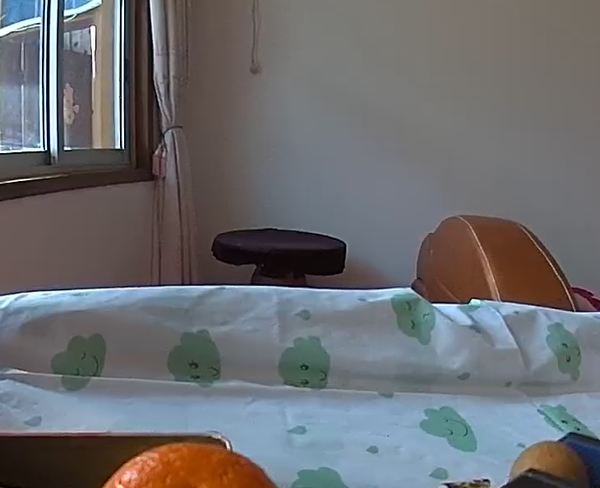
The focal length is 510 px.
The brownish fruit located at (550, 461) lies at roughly 0.13m from the camera.
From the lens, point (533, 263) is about 1.39m away.
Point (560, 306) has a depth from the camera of 1.26m.
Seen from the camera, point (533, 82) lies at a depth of 2.37m.
